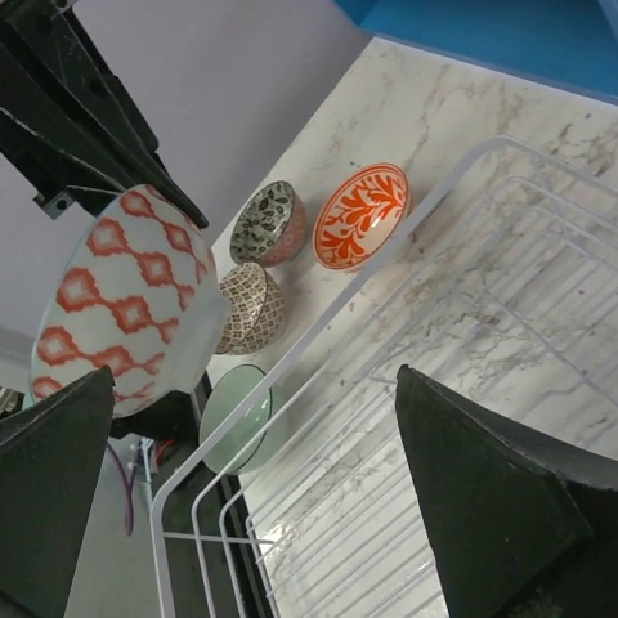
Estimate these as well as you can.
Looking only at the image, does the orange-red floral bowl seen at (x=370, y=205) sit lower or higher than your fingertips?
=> higher
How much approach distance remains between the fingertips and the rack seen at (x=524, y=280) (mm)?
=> 188
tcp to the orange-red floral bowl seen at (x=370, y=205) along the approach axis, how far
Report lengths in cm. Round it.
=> 34
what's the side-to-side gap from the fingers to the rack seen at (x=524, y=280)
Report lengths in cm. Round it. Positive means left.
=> -21
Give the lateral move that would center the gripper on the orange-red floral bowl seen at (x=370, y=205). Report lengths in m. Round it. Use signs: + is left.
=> -0.12
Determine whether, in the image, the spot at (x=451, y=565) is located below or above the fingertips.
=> below
